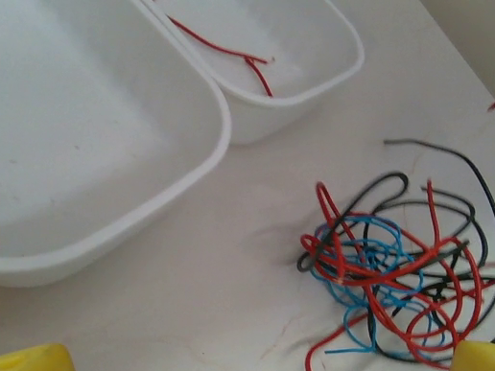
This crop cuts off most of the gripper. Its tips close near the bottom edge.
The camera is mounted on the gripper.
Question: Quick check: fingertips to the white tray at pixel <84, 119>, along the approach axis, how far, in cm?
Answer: 18.1

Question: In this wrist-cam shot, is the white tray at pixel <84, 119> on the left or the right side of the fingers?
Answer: left

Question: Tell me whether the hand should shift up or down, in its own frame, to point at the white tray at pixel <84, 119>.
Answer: up

